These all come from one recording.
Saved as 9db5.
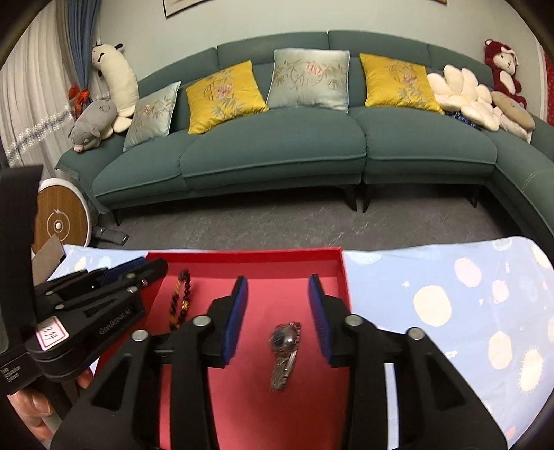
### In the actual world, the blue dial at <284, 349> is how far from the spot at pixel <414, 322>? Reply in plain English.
The direct distance between the blue dial at <284, 349> and the spot at pixel <414, 322> works out to 0.136 m.

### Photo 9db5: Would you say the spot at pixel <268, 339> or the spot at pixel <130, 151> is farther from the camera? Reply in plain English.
Comparing how far the spot at pixel <268, 339> and the spot at pixel <130, 151> are from the camera, the farther is the spot at pixel <130, 151>.

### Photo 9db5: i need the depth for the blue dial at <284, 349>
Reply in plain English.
The blue dial at <284, 349> sits 0.172 m from the camera.

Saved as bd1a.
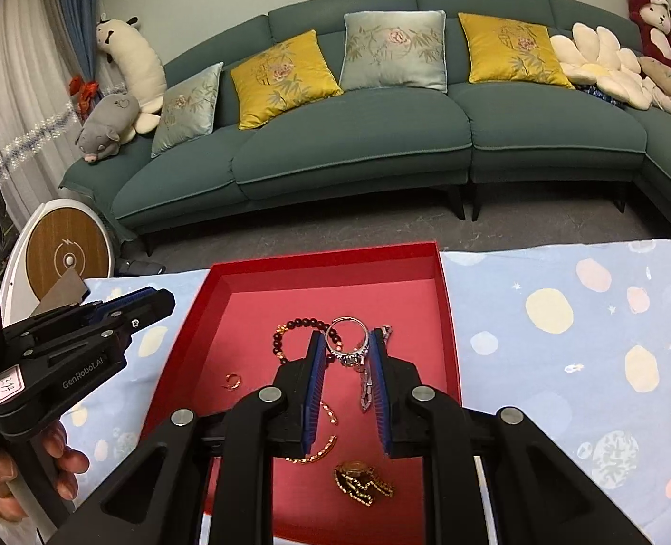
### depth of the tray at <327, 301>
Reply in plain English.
The distance from the camera to the tray at <327, 301> is 0.295 m.

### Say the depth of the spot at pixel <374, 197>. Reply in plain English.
The spot at pixel <374, 197> is at a depth of 1.116 m.

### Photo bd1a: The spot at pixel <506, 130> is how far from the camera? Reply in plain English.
From where the picture was taken, the spot at pixel <506, 130> is about 0.603 m away.

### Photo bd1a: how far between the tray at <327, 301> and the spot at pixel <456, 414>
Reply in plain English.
The vector from the tray at <327, 301> to the spot at pixel <456, 414> has a length of 0.233 m.

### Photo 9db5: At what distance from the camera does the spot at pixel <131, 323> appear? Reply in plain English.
Relative to the camera, the spot at pixel <131, 323> sits at a depth of 0.089 m.

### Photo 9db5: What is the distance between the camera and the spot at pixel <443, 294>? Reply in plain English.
Judging by eye, the spot at pixel <443, 294> is 0.181 m from the camera.

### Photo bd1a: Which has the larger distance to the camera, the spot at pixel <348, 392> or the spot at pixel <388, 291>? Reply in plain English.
Looking at the spot at pixel <348, 392> and the spot at pixel <388, 291>, the one further back is the spot at pixel <388, 291>.

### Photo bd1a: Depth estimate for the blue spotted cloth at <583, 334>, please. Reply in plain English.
The blue spotted cloth at <583, 334> appears at a camera distance of 0.187 m.

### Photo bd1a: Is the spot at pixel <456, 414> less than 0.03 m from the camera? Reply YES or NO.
NO.

